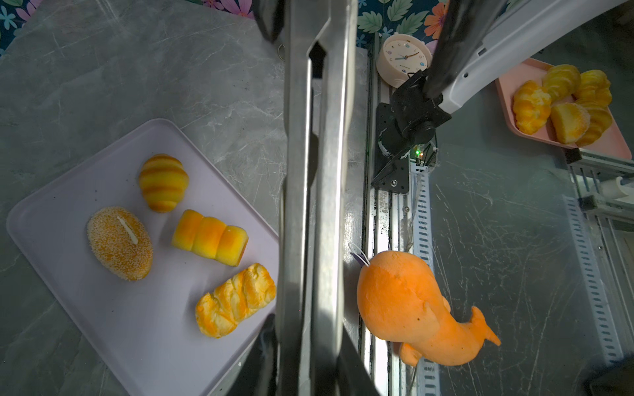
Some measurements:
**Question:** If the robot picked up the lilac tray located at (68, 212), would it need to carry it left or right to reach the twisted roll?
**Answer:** right

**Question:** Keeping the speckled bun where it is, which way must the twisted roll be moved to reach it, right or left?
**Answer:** left

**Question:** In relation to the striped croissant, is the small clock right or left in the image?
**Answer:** right

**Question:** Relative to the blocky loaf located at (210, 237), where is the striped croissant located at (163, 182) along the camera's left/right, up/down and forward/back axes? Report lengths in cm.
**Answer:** left by 8.6, then up by 7.1, then forward by 3.9

